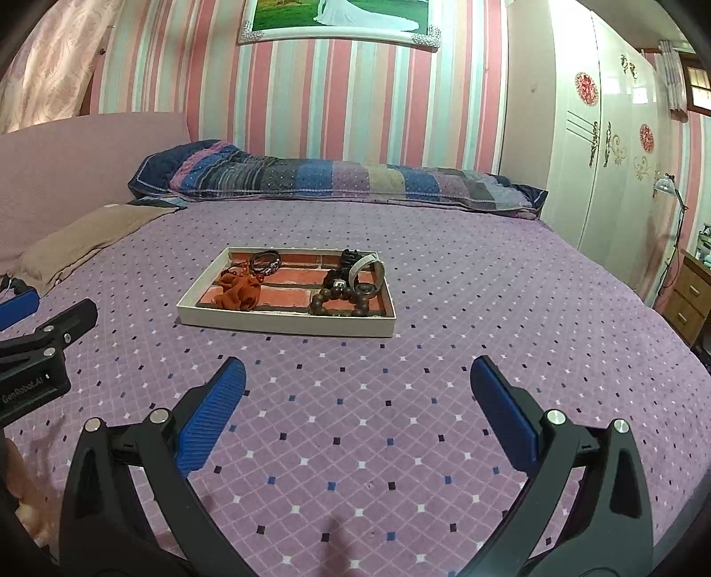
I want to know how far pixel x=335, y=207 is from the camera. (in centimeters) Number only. 106.4
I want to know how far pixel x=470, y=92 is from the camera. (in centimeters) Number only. 142.9
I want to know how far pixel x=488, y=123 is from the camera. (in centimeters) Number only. 152.9
